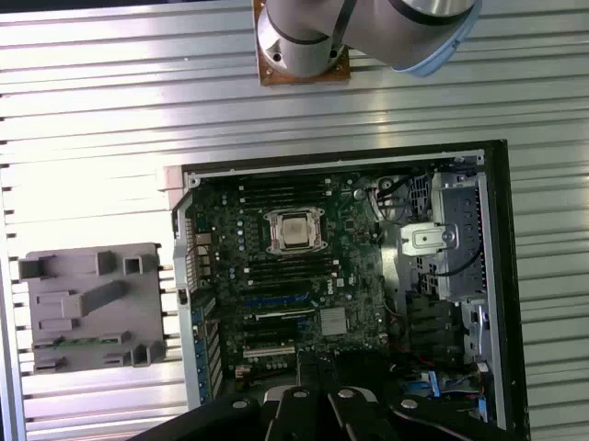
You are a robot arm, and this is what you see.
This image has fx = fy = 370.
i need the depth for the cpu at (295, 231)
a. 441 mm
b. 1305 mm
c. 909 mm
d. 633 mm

d.

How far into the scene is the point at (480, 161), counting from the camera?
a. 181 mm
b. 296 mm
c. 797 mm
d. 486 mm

d.

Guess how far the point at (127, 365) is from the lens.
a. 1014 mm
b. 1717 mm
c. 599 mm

c.

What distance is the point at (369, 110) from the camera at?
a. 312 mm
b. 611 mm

b.

